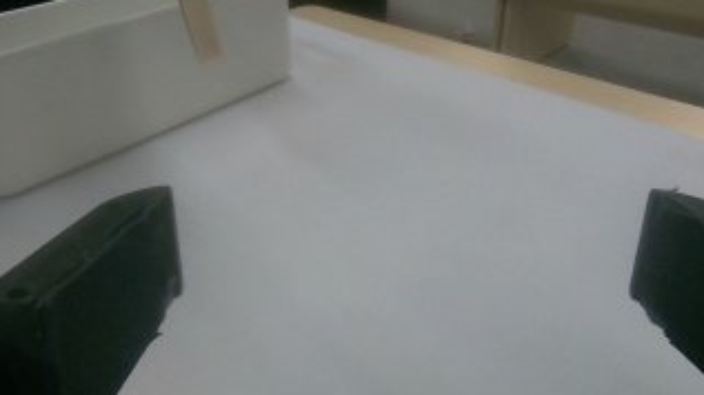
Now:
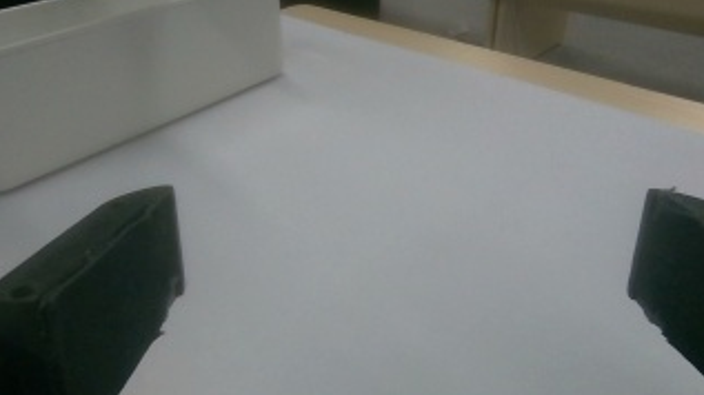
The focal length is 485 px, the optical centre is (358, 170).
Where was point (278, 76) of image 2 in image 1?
[286, 80]
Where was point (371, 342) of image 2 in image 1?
[379, 356]
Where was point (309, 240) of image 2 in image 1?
[316, 249]
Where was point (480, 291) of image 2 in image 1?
[490, 304]
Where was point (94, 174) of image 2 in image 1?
[99, 178]
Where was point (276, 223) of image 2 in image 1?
[282, 230]
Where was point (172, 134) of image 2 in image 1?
[177, 137]
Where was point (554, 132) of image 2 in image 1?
[564, 139]
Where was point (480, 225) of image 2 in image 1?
[490, 235]
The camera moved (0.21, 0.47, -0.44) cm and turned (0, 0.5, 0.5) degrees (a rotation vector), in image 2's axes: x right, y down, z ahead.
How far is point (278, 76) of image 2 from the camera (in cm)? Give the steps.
Match in image 1: (286, 80)
Lens distortion: small
Corrected for the turn = (286, 80) rotated by (0, -0.5, -0.5) degrees = (281, 81)
Parallax in y = 81 - 76 = 5 px, too small to triangulate
Estimated depth ≈ 46.0 cm
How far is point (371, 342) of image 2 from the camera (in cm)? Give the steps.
Match in image 1: (379, 356)
Lens distortion: small
Corrected for the turn = (379, 356) rotated by (0, -0.5, -0.5) degrees = (376, 356)
Parallax in y = 356 - 342 = 14 px
Pixels from centre = 356 - 170 = 186 px
Depth = (focal length × move down - pixels from centre × move ahead) / parallax = (485 × 0.47 - 186 × (-0.44)) / 14 = (227.95 - (-81.84)) / 14 = 309.79 / 14 = 22.1 cm
